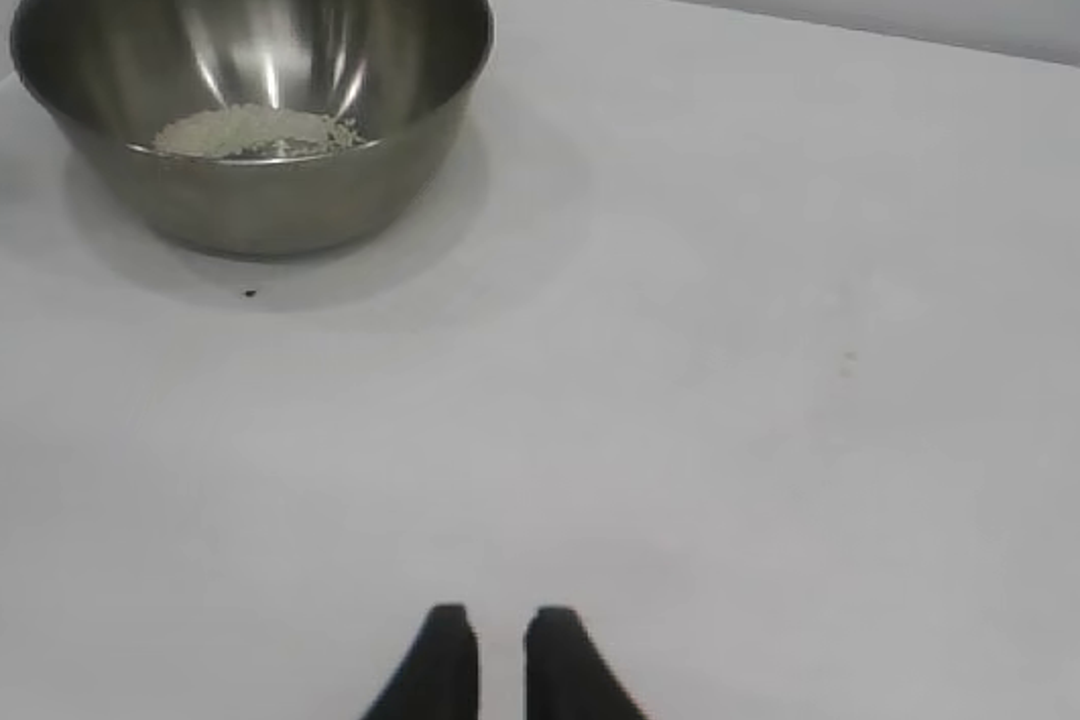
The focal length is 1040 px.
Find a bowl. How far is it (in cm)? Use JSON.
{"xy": [259, 196], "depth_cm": 42.7}
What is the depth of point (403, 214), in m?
0.518
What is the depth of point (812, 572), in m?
0.393
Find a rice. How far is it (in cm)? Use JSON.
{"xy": [259, 131], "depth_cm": 55.1}
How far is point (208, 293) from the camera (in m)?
0.472
